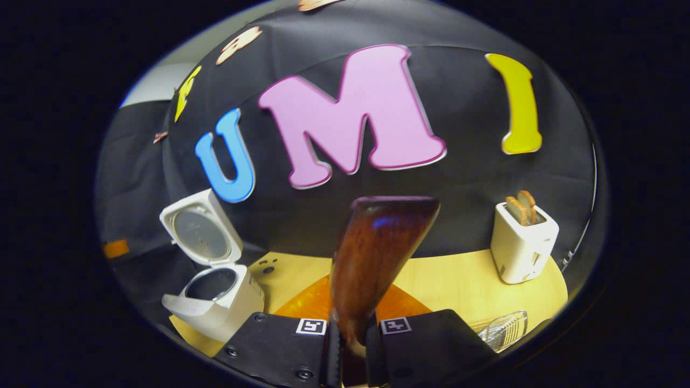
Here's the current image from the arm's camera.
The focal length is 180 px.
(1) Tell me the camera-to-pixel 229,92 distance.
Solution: About 328 mm
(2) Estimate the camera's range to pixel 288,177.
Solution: About 439 mm
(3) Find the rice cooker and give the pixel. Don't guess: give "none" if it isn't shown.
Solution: 218,293
